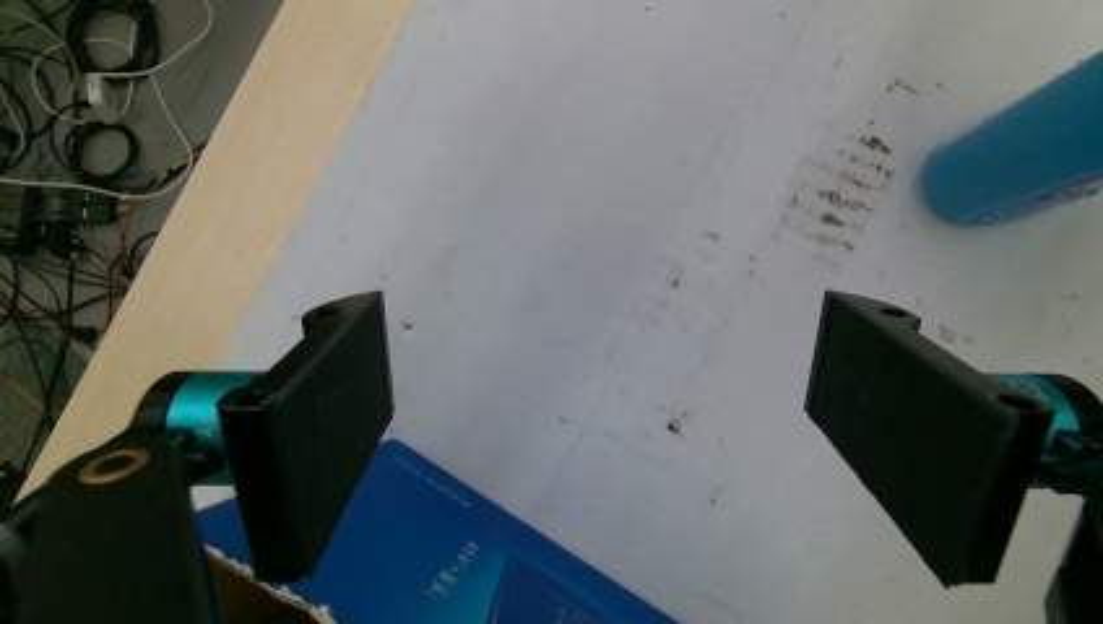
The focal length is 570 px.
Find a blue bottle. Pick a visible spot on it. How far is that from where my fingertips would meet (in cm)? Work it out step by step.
Where the fingertips would meet: at (599, 349), depth ≈ 11.4 cm
Blue bottle: at (1021, 165), depth ≈ 21.8 cm
Ahead = object depth - fingertip depth = 21.8 - 11.4 = 10.4 cm
Right of the fingertips ≈ 17.3 cm
Down from the fingertips ≈ -6.5 cm
Total distance = sqrt(ahead^2 + right^2 + down^2) = sqrt(10.4^2 + 17.3^2 + (-6.5)^2) = 21.2 cm
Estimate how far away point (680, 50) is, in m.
0.31
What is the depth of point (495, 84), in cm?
31.9
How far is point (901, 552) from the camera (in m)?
0.28
